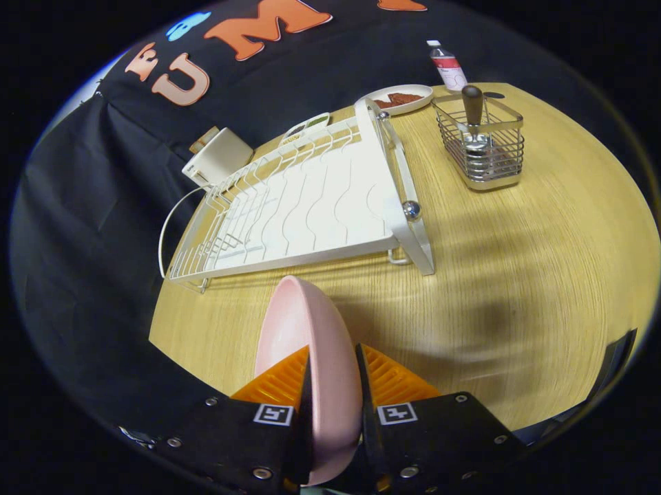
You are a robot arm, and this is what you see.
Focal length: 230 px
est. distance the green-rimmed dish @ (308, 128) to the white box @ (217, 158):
25.3 centimetres
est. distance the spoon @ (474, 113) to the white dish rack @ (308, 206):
25.3 centimetres
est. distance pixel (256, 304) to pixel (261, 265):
9.1 centimetres
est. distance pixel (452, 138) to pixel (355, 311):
22.5 centimetres
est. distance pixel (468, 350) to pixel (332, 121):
60.7 centimetres
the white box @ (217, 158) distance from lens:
50.1 centimetres
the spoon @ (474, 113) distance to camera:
10.9 centimetres
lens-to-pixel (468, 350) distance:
13.5 centimetres
